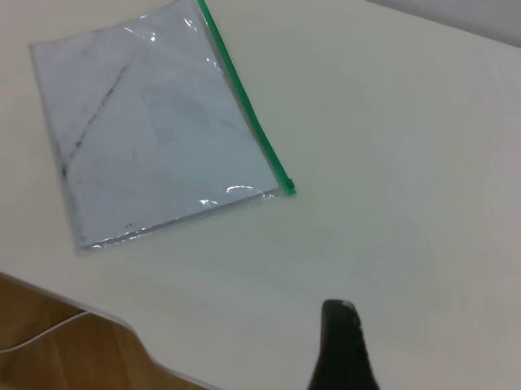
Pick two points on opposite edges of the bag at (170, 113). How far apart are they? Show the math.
Physical span ≈ 22.1 cm
Opposite edges: (55, 150), (233, 94)
Apparent span = √((233 - 55)² + (150 - 94)²) = 187 px
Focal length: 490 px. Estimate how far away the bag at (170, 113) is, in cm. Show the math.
Distance = focal length · physical span / apparent span = 490 · 22.1 / 187 = 57.9 cm
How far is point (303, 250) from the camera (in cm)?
51.5
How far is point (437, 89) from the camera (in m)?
0.66
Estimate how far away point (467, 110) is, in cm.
64.1
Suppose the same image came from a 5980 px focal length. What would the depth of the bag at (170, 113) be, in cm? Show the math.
Distance = focal length · physical span / apparent span = 5980 · 22.1 / 187 = 706.7 cm
